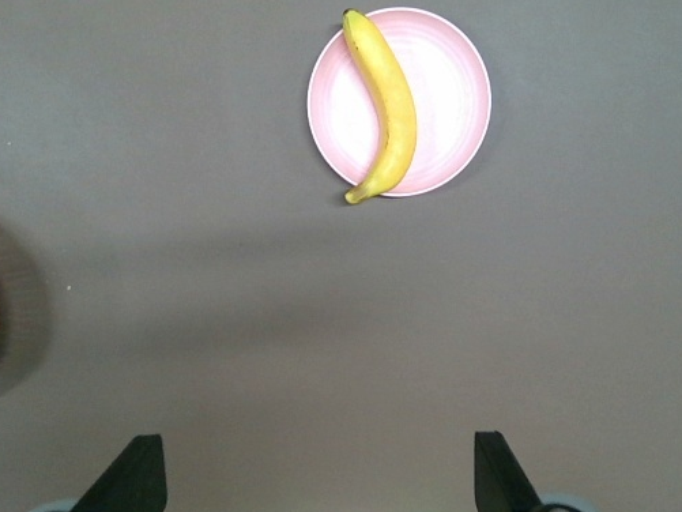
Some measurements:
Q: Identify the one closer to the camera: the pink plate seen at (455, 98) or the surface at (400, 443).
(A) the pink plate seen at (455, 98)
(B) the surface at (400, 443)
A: (A) the pink plate seen at (455, 98)
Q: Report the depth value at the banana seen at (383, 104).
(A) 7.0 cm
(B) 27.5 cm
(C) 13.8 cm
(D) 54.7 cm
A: (D) 54.7 cm
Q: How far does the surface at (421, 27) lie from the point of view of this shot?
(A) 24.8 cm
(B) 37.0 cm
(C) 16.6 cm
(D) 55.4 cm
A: (D) 55.4 cm
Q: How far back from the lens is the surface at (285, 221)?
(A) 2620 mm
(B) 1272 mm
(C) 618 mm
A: (C) 618 mm
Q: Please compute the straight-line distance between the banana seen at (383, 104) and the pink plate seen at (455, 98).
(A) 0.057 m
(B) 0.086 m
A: (B) 0.086 m
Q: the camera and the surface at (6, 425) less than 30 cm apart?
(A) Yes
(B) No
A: (B) No
